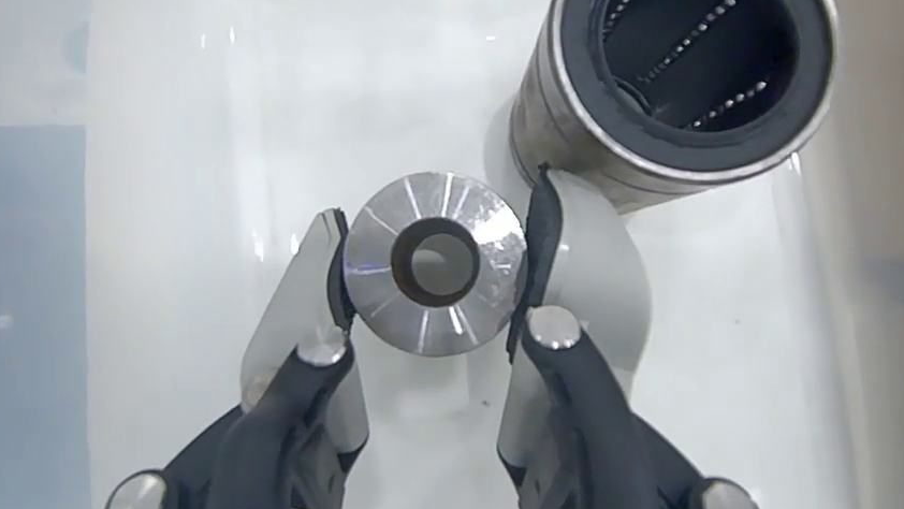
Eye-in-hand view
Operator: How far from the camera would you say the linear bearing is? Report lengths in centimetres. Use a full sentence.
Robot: The photo places the linear bearing at a depth of 12.0 centimetres.
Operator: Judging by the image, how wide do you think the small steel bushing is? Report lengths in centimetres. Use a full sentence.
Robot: The width across the small steel bushing works out to 3.7 centimetres.
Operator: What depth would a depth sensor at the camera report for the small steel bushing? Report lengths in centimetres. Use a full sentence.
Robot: The camera is separated from the small steel bushing by 10.6 centimetres.
